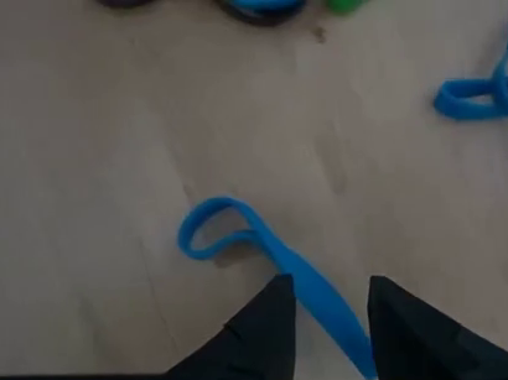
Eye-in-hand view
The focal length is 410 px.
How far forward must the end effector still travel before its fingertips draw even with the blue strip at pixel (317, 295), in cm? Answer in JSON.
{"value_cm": 0.9}
